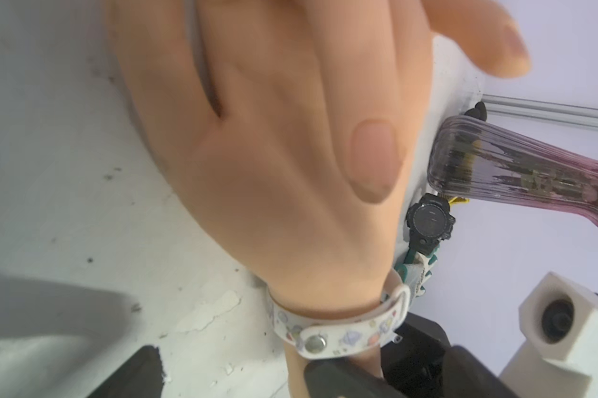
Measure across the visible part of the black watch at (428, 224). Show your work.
Real size ≈ 6.9 cm
Edges: (421, 253), (436, 195)
Size in pixels = sqrt((436 - 421)^2 + (253 - 195)^2) = 60 px
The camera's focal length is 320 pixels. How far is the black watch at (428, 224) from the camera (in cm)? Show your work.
Distance from the camera = focal length * real size / size in pixels = 320 * 6.9 / 60 = 36.8 cm
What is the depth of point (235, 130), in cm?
9.0
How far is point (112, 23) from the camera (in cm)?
7.4
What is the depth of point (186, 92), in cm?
8.4
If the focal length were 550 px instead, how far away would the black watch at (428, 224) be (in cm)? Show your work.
Distance from the camera = focal length * real size / size in pixels = 550 * 6.9 / 60 = 63.2 cm
